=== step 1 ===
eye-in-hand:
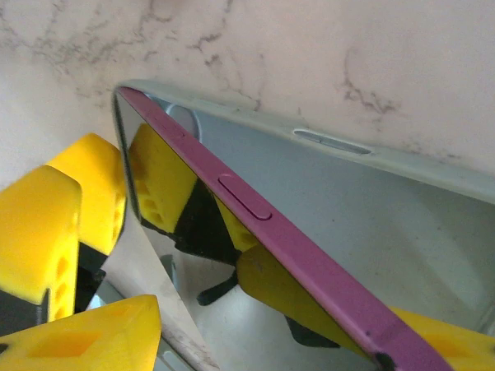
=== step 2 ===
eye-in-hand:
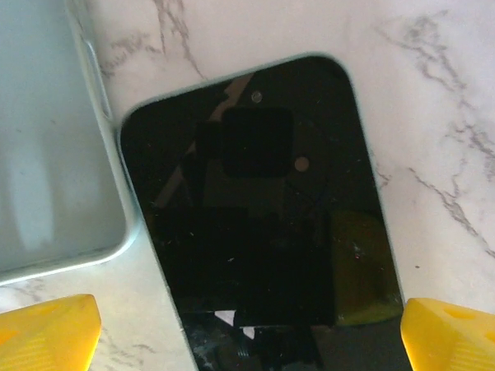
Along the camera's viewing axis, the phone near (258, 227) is 9.9 cm out.
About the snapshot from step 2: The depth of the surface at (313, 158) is 9.6 cm.
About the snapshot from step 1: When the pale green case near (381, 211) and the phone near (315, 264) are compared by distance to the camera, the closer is the phone.
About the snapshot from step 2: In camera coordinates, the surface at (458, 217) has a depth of 10.9 cm.
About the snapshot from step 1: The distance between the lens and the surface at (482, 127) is 7.1 cm.
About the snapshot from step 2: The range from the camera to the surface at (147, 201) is 9.8 cm.
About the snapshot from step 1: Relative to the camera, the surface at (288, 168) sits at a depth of 10.3 cm.
